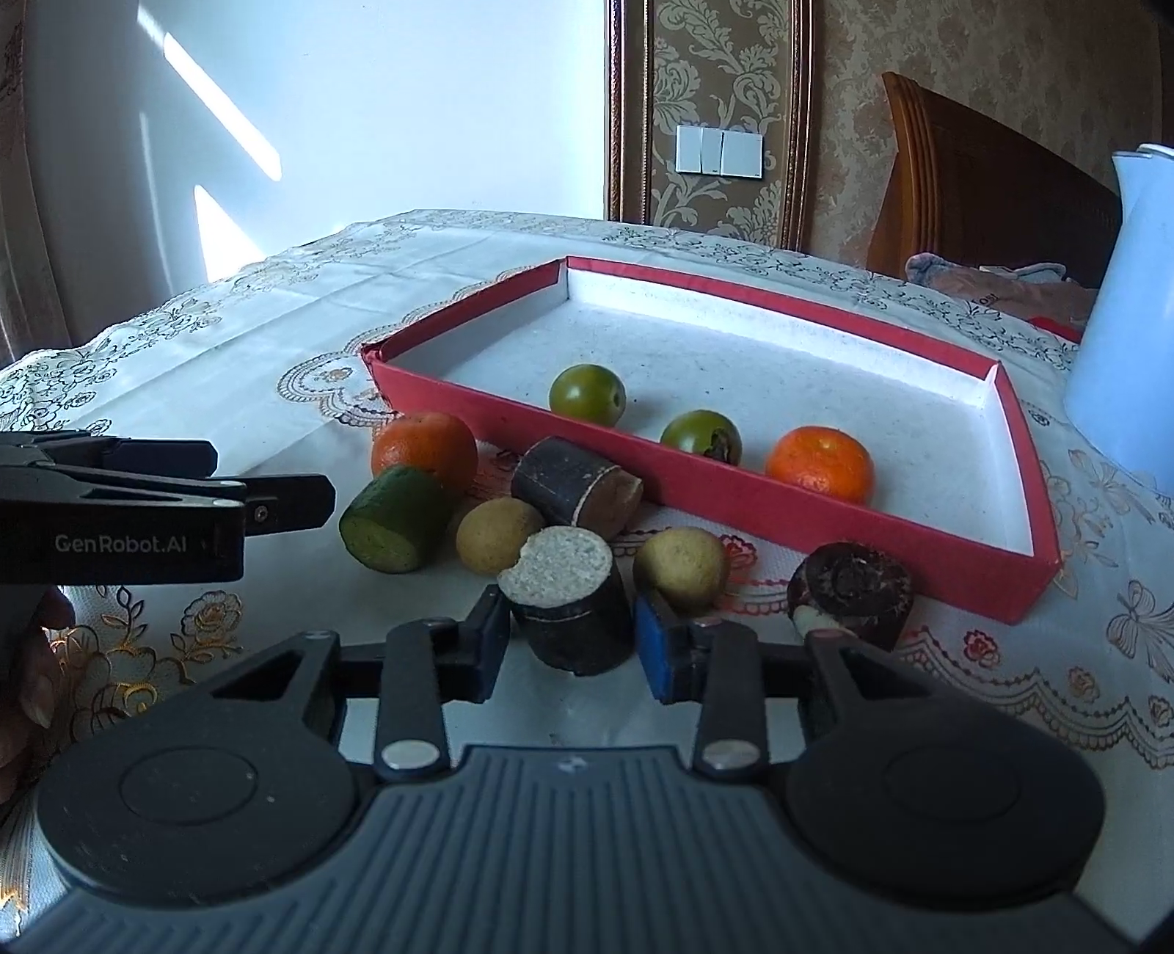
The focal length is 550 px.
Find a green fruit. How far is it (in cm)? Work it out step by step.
Position in the image: (588, 392)
Endpoints: (552, 384), (625, 401)
Size in the image = sqrt((625 - 552)**2 + (401 - 384)**2) = 75 px
Physical size ~ 3.4 cm
Depth = focal length * physical size / size in the image = 550 * 3.4 / 75 = 24.9 cm
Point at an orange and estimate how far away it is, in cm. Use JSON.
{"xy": [829, 461], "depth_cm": 18.6}
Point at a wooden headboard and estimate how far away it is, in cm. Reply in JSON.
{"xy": [976, 194], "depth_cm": 90.8}
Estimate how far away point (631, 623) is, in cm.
14.8
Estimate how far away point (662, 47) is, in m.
0.740
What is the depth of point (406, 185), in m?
0.881
